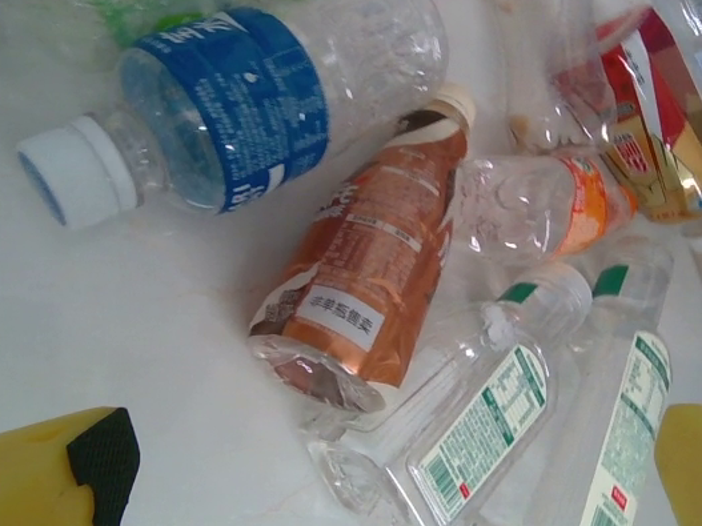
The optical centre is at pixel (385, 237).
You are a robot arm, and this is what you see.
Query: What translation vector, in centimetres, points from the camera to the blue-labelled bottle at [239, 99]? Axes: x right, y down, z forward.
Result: (-4.5, -4.2, 16.0)
